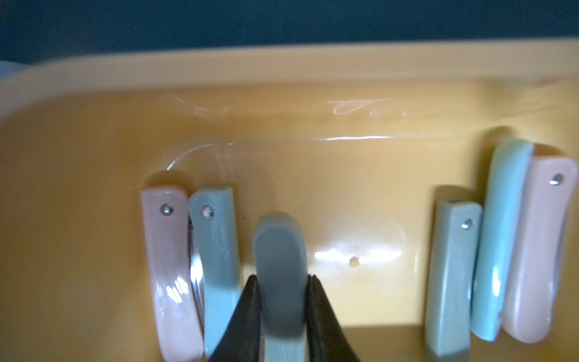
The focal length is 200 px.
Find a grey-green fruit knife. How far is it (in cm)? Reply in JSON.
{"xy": [279, 247], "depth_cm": 8.0}
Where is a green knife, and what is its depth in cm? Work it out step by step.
Location: (216, 250)
Endpoints: (203, 273), (239, 269)
Size in the image = √((239 − 203)² + (273 − 269)²) = 36 px
Physical size ≈ 1.8 cm
Distance from the camera = focal length × physical size / size in the image = 200 × 1.8 / 36 = 10.0 cm
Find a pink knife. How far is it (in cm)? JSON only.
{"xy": [169, 266], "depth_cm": 10.0}
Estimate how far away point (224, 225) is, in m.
0.097
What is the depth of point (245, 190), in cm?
10.2
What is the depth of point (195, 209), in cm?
9.5
